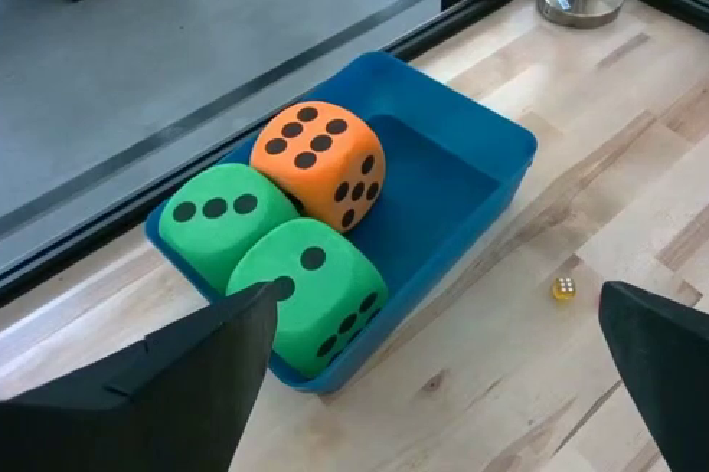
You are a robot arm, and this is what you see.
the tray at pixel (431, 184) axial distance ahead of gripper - 31.2 centimeters
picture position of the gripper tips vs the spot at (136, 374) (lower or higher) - higher
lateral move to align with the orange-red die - 6.8 centimeters to the left
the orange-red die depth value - 33.7 centimeters
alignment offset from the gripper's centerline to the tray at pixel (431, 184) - 1.8 centimeters to the right, 6.2 centimeters down
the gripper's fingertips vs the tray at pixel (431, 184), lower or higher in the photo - lower
